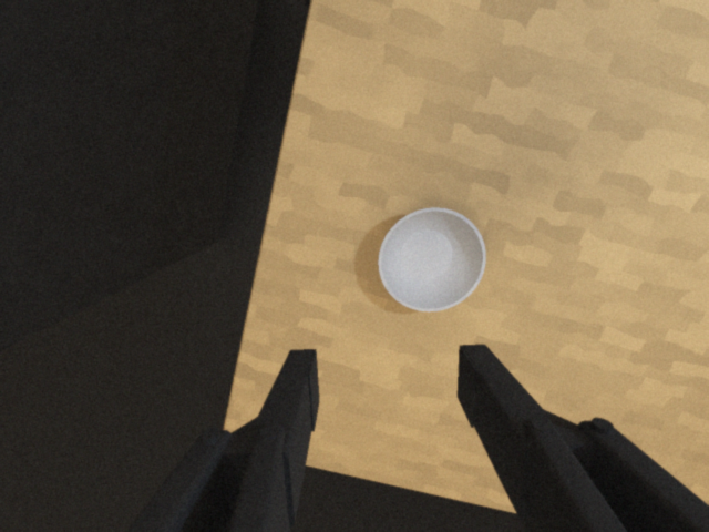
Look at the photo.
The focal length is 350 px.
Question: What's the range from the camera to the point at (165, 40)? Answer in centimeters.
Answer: Roughly 66.5 cm.

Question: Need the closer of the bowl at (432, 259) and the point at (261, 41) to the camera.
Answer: The nearer one is the bowl at (432, 259).

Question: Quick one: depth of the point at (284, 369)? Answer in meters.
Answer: About 0.123 m.

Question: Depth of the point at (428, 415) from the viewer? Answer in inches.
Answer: That's 16.1 in.

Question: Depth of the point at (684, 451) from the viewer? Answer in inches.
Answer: The point at (684, 451) sits about 16.4 in away.

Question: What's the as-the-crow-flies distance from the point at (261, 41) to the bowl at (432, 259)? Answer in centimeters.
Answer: 105.7 cm or so.

